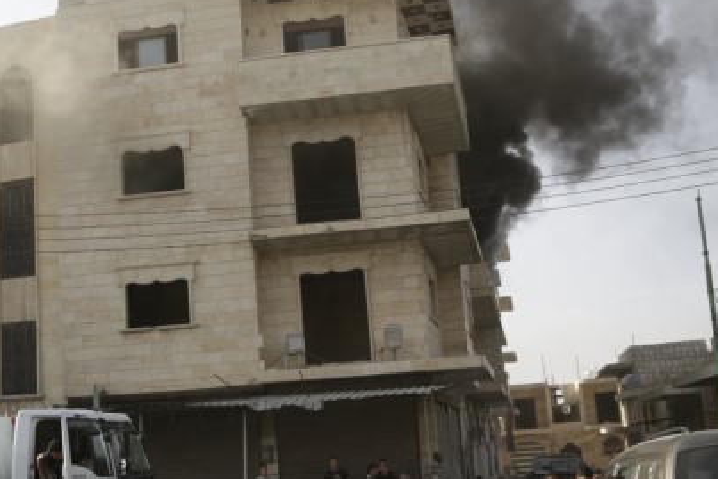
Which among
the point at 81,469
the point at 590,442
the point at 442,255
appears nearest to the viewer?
the point at 81,469

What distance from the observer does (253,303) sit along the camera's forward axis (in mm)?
23940

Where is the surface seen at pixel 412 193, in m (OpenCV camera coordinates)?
(1.26, -1.12, 24.66)

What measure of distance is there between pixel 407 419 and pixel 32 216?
1081cm

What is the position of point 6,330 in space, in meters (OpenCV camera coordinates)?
(-9.09, 2.35, 24.89)

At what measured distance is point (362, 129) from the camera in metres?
25.2

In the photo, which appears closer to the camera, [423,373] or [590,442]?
[423,373]

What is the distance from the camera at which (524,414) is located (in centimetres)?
6872

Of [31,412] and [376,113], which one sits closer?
[31,412]

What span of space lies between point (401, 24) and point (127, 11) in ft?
24.1

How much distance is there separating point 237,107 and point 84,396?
804 centimetres

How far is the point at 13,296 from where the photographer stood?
82.2 feet

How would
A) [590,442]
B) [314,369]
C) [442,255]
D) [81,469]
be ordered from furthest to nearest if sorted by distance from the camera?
1. [590,442]
2. [442,255]
3. [314,369]
4. [81,469]

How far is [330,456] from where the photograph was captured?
2410cm

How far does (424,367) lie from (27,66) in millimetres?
13091

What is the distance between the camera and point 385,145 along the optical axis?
25.0 metres

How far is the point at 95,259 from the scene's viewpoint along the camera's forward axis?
80.3 ft

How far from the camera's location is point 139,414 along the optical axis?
23314mm

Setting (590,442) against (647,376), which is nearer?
(647,376)

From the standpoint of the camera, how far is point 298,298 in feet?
80.6

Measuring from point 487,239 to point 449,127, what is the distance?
10446 mm

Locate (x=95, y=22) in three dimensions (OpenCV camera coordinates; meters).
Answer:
(-6.90, -5.72, 25.63)

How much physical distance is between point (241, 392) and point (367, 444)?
3.26 m
